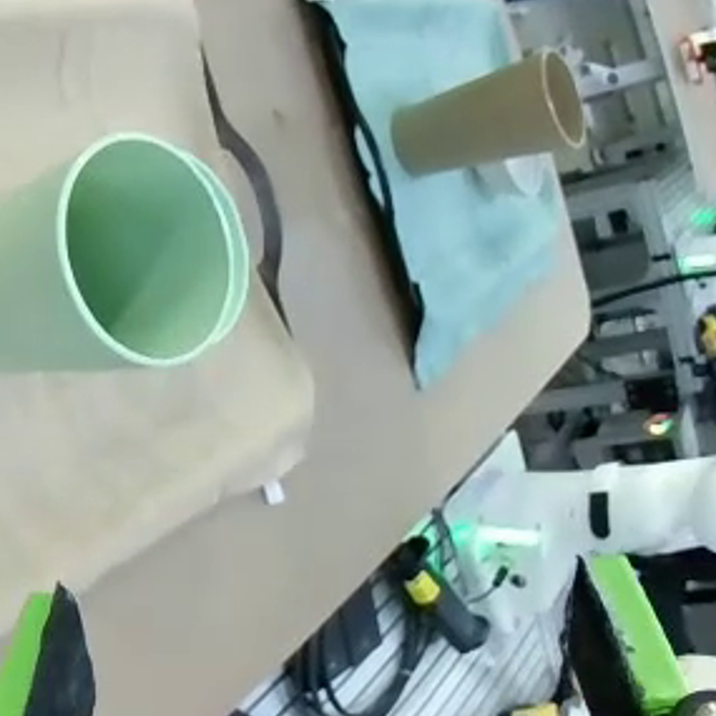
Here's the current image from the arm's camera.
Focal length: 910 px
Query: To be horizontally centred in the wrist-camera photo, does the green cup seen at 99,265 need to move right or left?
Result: right
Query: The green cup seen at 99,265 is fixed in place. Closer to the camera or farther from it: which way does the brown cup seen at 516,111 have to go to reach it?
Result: closer
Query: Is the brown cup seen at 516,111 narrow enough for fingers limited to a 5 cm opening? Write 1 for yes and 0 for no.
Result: 0
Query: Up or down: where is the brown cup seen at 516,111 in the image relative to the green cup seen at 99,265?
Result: up
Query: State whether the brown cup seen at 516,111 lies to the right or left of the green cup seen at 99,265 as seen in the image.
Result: right
